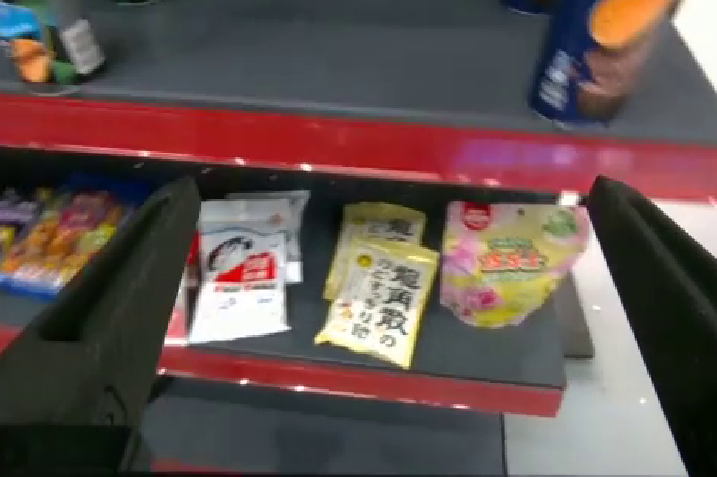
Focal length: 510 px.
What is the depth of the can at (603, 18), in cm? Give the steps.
Real span ≈ 6.1 cm
Edge pixels: (560, 3), (657, 38)
Span in pixels = √((657 − 560)² + (38 − 3)²) = 103 px
Distance from the camera = focal length × real span / span in pixels = 510 × 6.1 / 103 = 30.2 cm
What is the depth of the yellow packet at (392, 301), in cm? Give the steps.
Real span ≈ 12.0 cm
Edge pixels: (340, 287), (422, 310)
Span in pixels = √((422 − 340)² + (310 − 287)²) = 85 px
Distance from the camera = focal length × real span / span in pixels = 510 × 12.0 / 85 = 72.0 cm
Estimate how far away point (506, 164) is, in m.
0.362
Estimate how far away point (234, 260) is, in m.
0.745
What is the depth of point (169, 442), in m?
1.019
